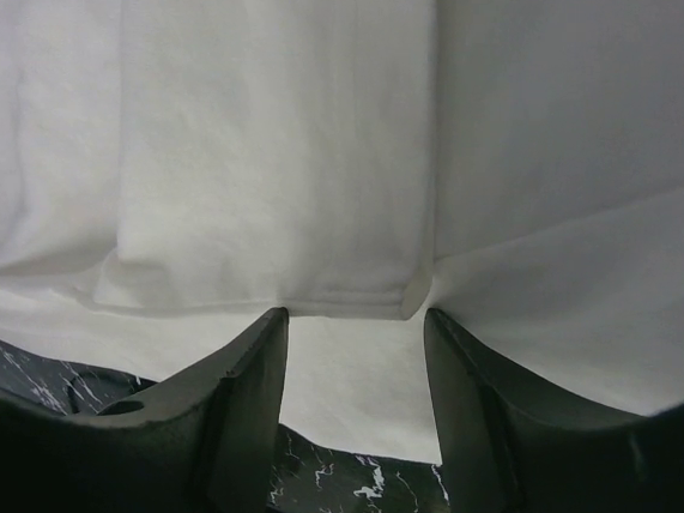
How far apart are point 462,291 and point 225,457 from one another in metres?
0.08

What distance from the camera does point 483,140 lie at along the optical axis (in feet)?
0.34

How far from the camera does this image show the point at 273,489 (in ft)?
1.10

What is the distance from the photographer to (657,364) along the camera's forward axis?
0.11 metres

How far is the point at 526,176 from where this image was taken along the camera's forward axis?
10.3 cm

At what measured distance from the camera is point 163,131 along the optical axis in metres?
0.15

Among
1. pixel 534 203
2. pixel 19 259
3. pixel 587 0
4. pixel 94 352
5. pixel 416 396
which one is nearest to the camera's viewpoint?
pixel 587 0

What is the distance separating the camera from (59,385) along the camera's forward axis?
457 millimetres

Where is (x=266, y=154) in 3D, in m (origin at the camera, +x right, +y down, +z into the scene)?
(-0.021, -0.029, 0.136)

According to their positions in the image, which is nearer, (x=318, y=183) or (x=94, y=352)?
(x=318, y=183)

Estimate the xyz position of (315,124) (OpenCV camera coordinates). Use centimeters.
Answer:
(-0.7, -3.4, 12.2)

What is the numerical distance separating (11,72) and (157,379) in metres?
0.17

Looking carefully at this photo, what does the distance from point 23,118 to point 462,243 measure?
0.583 ft

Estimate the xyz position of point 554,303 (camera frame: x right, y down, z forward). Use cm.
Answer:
(5.5, 1.2, 11.9)

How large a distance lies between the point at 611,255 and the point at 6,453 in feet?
0.36

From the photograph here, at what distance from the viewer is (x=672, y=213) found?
92 millimetres

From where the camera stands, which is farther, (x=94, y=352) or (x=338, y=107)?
(x=94, y=352)

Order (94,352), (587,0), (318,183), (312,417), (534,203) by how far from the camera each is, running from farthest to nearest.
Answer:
(94,352) → (312,417) → (318,183) → (534,203) → (587,0)

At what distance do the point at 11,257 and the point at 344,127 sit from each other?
0.788ft

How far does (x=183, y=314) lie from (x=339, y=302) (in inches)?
3.62

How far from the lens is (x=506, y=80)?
3.68 inches

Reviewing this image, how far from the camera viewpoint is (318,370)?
0.18 meters

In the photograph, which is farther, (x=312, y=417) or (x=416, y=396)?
(x=312, y=417)
